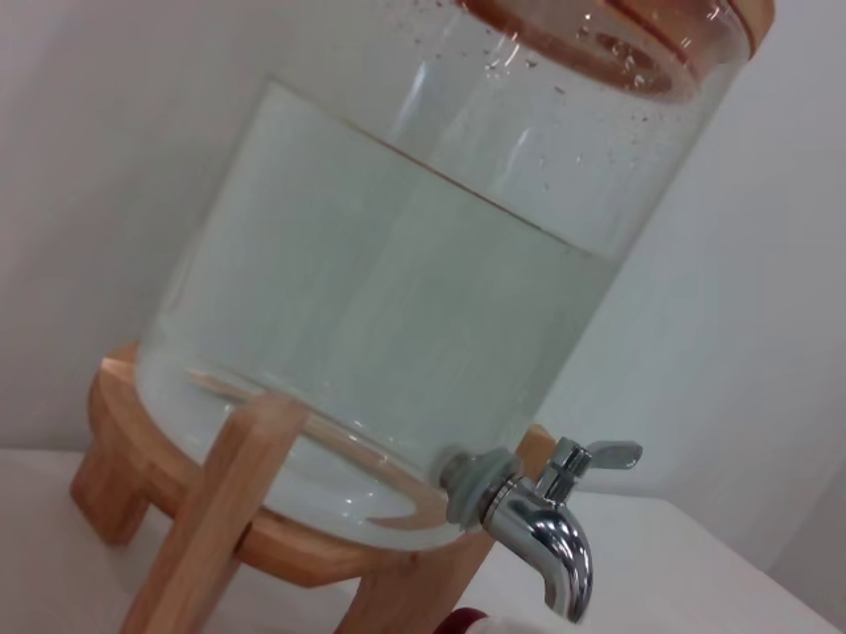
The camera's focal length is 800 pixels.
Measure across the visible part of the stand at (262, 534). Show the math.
True size ≈ 18.5 cm
Opposite edges: (76, 472), (458, 599)
Apparent size = sqrt((458 - 76)^2 + (599 - 472)^2) = 403 px
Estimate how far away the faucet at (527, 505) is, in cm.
26.8
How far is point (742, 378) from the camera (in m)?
0.87
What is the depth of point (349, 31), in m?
0.24
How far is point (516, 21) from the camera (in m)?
0.23
